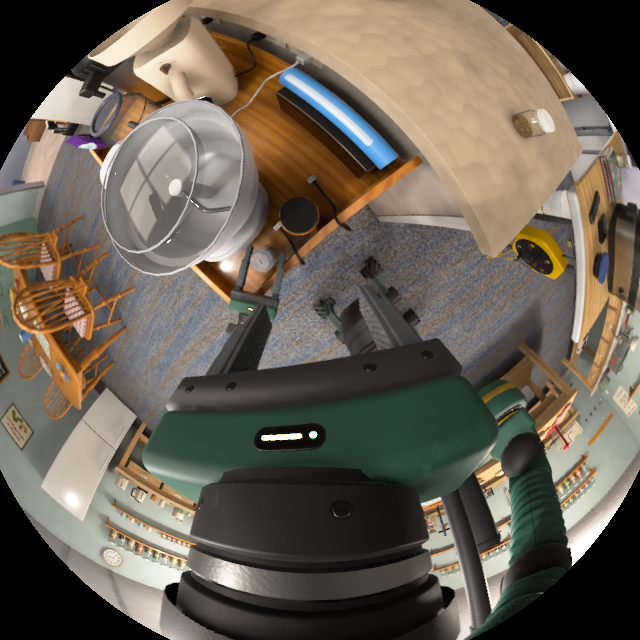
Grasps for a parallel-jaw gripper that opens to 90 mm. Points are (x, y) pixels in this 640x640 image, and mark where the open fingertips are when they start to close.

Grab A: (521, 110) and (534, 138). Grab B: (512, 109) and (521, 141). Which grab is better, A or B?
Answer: B

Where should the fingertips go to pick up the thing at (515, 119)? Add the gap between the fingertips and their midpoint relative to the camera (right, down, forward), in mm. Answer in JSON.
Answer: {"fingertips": [[511, 111], [527, 141]], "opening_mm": 78, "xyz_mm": [448, -434, 168]}

